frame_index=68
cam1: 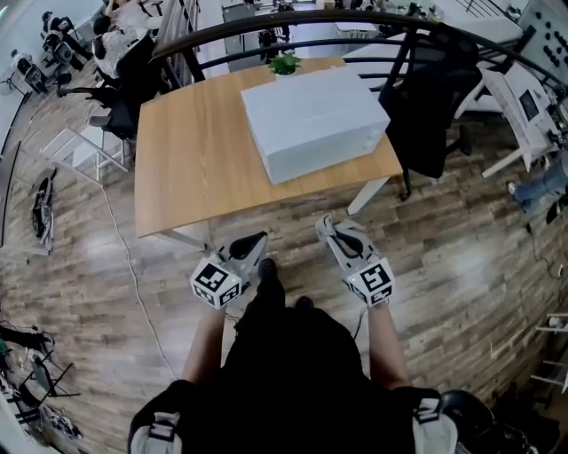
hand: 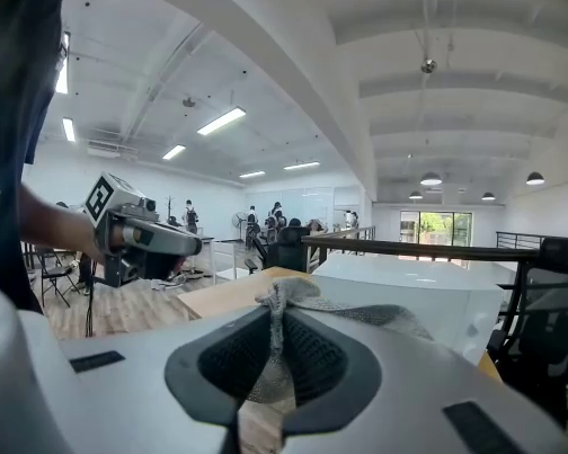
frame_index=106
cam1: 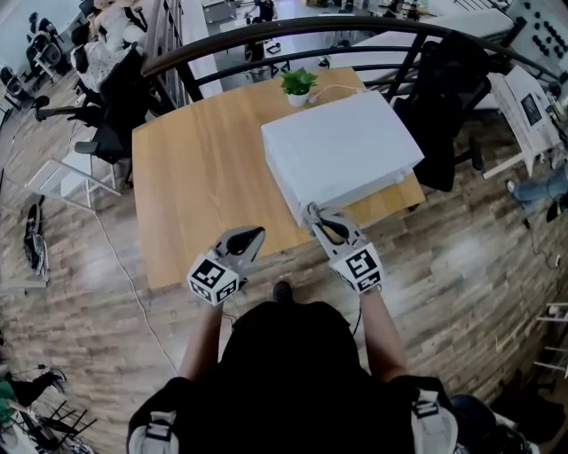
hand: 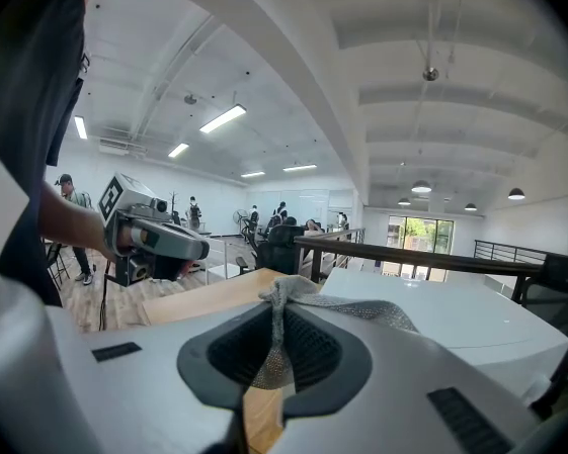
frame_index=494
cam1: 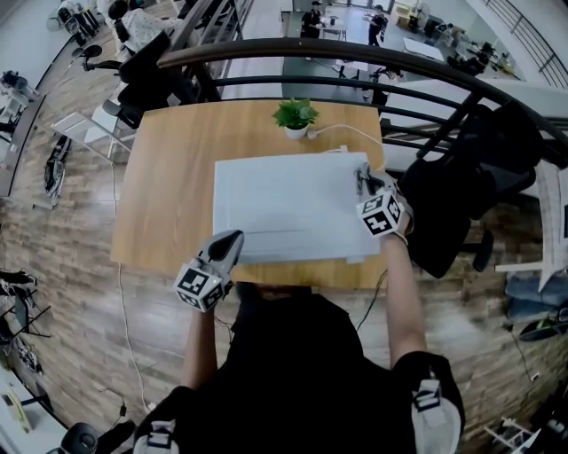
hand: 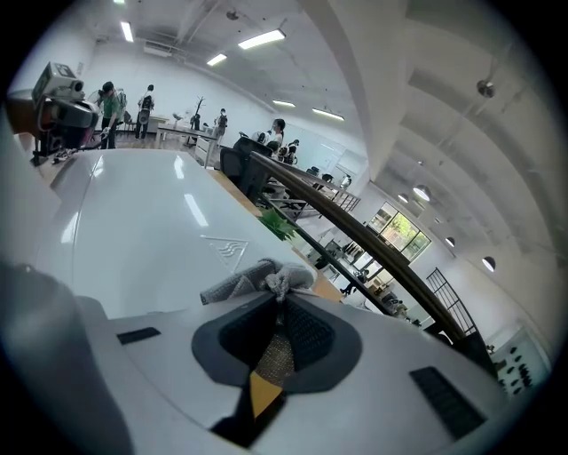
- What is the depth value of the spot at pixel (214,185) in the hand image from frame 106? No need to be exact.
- around 5.9 meters
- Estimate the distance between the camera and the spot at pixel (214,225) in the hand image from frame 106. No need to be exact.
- around 6.0 meters
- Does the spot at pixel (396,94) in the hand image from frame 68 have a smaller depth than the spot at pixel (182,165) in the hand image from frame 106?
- yes
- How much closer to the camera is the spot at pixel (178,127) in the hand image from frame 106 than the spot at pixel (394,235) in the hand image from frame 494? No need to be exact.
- 2.1 meters
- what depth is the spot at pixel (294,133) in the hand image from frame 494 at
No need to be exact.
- around 4.9 meters
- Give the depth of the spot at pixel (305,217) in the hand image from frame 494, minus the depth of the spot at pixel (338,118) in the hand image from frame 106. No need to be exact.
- 1.3 meters
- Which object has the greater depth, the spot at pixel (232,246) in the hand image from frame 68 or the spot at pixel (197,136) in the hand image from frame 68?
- the spot at pixel (197,136) in the hand image from frame 68
